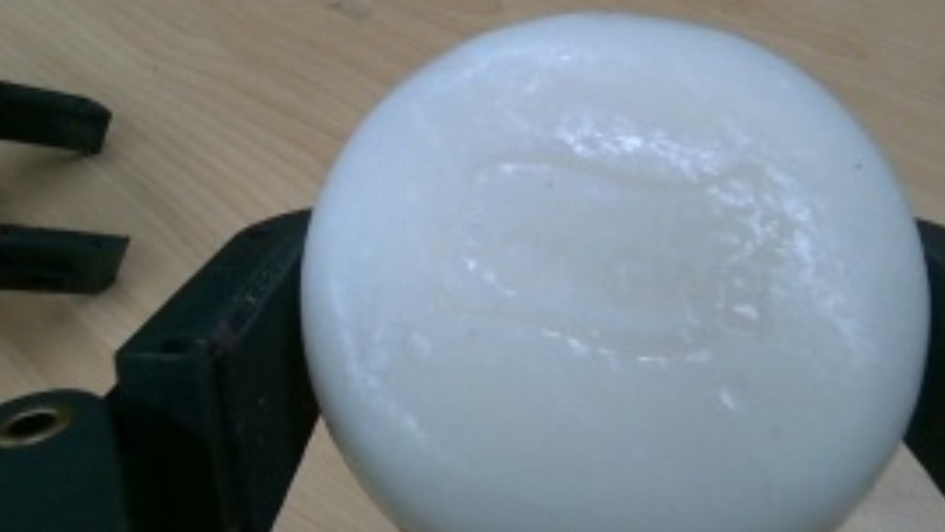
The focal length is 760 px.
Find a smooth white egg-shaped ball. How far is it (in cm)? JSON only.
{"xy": [617, 285], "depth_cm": 7.2}
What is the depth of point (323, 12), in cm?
35.7
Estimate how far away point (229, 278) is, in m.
0.079
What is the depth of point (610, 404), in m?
0.069
